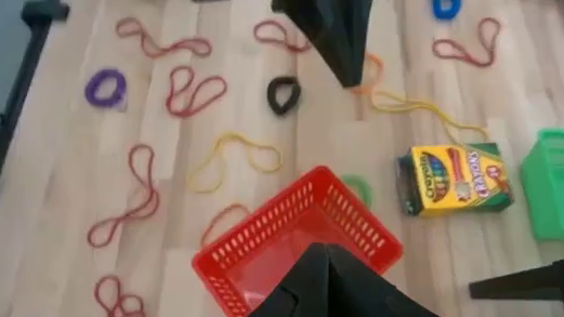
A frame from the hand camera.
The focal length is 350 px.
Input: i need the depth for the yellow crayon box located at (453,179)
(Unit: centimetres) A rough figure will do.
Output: About 37 centimetres.
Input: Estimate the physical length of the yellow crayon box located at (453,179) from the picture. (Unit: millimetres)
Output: About 112 millimetres.
